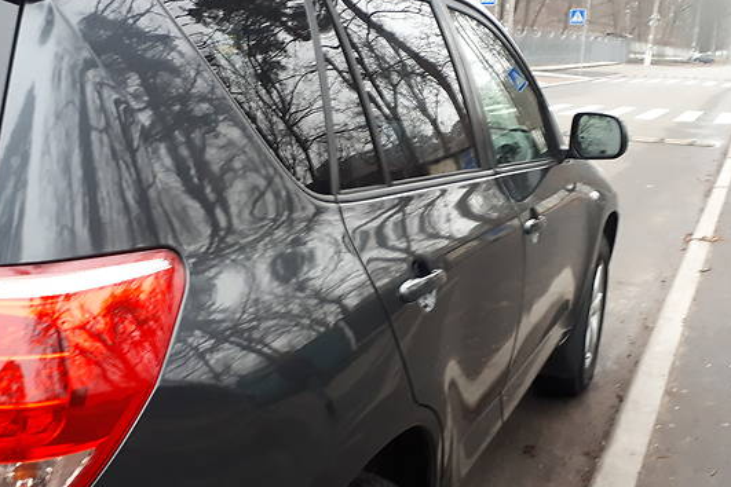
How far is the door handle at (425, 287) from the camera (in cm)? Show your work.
Endpoints: (439, 269), (422, 310)
True size: about 8.6 cm
Size in pixels = sqrt((439 - 422)^2 + (310 - 269)^2) = 44 px
Focal length: about 860 px
Depth = focal length * true size / size in pixels = 860 * 8.6 / 44 = 168.1 cm
